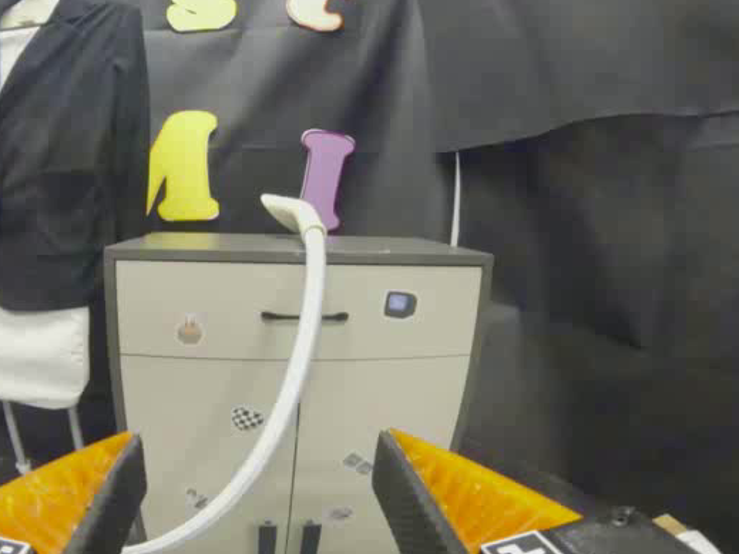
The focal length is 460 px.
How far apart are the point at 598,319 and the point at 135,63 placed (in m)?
1.044

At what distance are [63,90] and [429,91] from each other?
0.923 m

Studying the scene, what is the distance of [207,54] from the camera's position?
1.042 m

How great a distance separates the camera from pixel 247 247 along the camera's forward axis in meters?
0.638

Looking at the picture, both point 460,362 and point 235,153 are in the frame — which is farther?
point 235,153

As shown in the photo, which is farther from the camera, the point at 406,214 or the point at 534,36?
the point at 406,214

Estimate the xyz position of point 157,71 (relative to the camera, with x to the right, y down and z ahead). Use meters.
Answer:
(-0.536, -0.632, 1.008)

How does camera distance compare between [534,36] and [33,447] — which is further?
[33,447]

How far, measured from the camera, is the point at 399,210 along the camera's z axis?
1262 mm

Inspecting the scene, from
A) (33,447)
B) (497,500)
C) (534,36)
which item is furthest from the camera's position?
(33,447)

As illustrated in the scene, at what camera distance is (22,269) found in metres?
0.554

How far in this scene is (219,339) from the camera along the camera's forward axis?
23.65 inches

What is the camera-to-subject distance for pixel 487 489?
115 millimetres

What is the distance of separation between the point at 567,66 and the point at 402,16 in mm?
641

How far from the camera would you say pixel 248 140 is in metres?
1.119

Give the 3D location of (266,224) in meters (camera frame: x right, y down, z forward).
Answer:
(-0.269, -0.161, 1.189)

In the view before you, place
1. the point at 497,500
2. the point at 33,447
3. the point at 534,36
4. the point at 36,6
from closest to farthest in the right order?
the point at 497,500 → the point at 36,6 → the point at 534,36 → the point at 33,447

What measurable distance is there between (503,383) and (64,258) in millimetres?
1041

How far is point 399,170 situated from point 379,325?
71.8cm

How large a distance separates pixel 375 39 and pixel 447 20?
233 mm

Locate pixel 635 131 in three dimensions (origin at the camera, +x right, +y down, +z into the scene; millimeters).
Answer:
(524, -295, 715)

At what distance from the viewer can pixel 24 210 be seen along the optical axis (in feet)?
1.800

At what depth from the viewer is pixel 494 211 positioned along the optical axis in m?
1.130
